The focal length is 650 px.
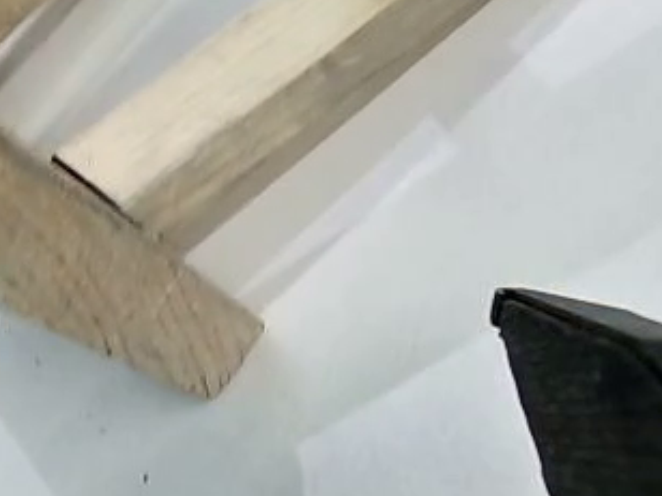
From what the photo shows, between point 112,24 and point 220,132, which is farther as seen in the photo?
point 112,24

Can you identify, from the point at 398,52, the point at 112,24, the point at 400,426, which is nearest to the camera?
the point at 400,426

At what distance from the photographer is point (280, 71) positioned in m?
0.17

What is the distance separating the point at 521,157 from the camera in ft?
0.57

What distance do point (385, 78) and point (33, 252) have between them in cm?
11.1

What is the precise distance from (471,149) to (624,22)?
5.3 centimetres

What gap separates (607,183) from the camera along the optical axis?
16.7 centimetres

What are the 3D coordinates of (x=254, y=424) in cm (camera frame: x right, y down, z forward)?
(-1.8, 4.3, 15.5)

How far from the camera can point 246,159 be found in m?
0.17

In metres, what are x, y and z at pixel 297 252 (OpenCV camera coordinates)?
(-0.009, 0.001, 0.175)

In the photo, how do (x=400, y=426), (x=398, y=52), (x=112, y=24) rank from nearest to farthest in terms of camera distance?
(x=400, y=426)
(x=398, y=52)
(x=112, y=24)

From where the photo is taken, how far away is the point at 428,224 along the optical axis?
0.17 m

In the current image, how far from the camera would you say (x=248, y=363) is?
16.3 centimetres

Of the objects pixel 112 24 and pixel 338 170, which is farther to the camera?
pixel 112 24

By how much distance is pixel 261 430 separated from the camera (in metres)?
0.15

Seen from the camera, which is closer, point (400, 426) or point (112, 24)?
point (400, 426)

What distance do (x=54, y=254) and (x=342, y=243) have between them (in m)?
0.07

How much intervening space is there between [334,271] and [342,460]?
0.05 metres

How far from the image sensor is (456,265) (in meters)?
0.16

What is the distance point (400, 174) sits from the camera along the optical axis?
0.18m

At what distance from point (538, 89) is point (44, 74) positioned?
0.19 meters

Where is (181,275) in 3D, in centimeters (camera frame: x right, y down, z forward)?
(-3.5, 0.7, 14.9)

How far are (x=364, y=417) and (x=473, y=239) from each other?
51 millimetres
